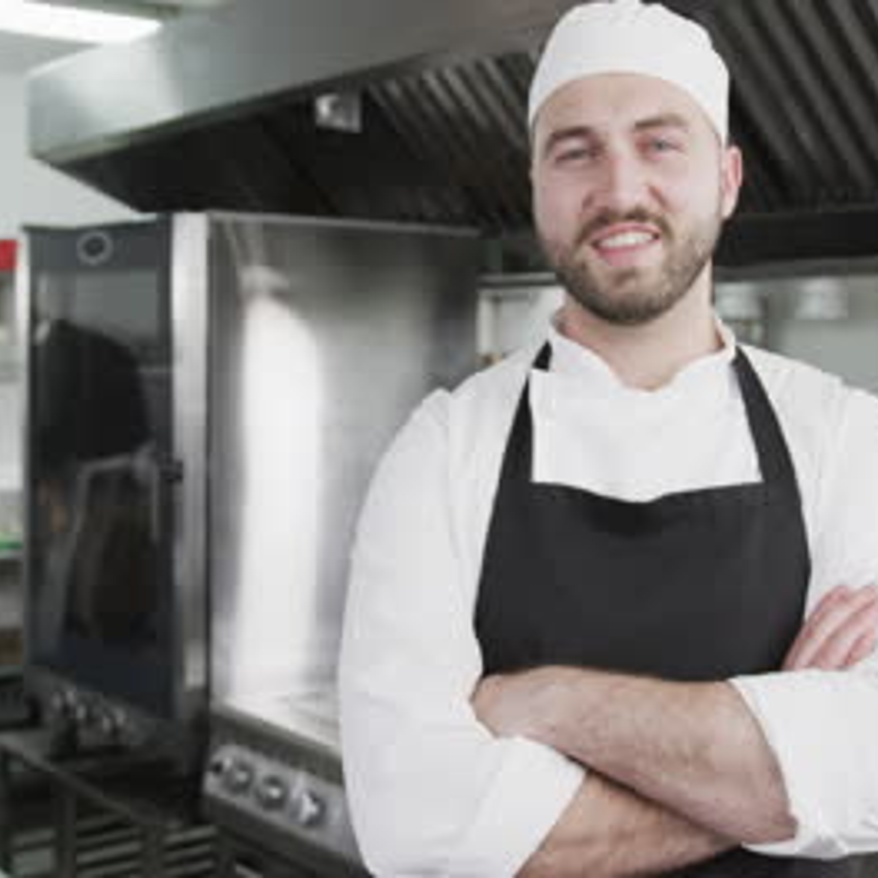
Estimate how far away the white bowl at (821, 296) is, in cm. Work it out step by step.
Edge pixels: (795, 300), (848, 300)
True size ~ 10.9 cm
Size in pixels = 848 - 795 = 53 px
Focal length ~ 1400 px
Distance = focal length * true size / size in pixels = 1400 * 10.9 / 53 = 287.9 cm
